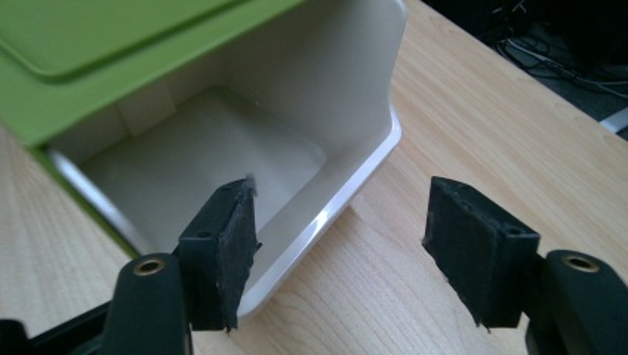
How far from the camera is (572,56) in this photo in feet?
5.039

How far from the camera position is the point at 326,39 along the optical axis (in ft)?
0.564

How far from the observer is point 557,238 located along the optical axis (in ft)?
0.715

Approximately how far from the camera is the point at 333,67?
0.179 metres

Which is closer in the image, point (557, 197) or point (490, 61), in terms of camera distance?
point (557, 197)

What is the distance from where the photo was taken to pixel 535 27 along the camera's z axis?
1.662 metres

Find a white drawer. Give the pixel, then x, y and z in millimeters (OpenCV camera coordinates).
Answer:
(245, 141), at (-47, -25, 223)

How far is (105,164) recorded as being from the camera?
0.656ft

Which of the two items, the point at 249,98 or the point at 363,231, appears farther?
the point at 249,98

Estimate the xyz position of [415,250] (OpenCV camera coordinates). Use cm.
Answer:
(6.4, 4.6, 20.1)

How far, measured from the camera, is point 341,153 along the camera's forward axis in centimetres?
21.2

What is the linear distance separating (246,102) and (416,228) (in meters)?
0.152

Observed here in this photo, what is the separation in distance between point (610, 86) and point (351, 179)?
1.907m

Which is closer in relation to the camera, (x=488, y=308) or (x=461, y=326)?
(x=488, y=308)

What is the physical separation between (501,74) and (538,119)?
6.0 cm

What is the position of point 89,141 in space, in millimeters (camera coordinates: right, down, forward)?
(-136, -22, 194)

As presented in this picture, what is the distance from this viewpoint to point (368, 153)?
0.164m

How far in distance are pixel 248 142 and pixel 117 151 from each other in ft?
0.272
